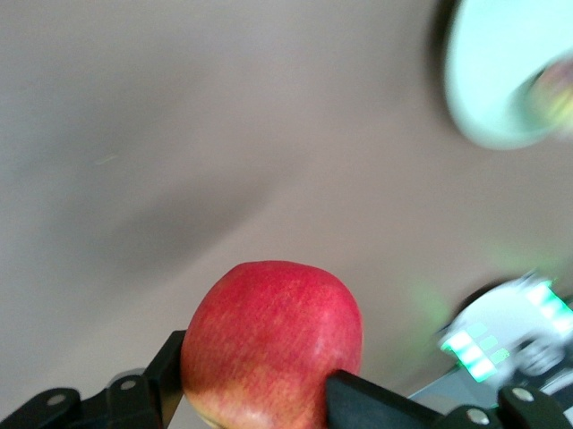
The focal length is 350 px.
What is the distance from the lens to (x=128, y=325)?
38.8 cm

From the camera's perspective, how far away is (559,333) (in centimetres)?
52.2

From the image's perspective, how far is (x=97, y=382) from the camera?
1.406 feet

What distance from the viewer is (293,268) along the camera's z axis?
0.170 meters

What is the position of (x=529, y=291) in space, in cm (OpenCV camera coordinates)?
(38.7, 12.2, 55.2)

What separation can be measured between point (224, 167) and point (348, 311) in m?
0.191

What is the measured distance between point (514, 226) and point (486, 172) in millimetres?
123

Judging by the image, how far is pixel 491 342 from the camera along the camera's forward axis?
0.522m

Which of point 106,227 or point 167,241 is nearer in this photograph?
point 106,227

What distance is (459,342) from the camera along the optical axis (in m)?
0.559

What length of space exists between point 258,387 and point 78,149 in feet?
0.775

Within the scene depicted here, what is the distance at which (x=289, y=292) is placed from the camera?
15.4 cm

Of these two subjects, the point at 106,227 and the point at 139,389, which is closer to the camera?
the point at 139,389

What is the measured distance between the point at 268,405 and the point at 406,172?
29.1 cm

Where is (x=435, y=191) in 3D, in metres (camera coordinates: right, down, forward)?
(0.163, -0.027, 0.384)

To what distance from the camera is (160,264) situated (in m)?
0.350

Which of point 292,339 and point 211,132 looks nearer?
point 292,339
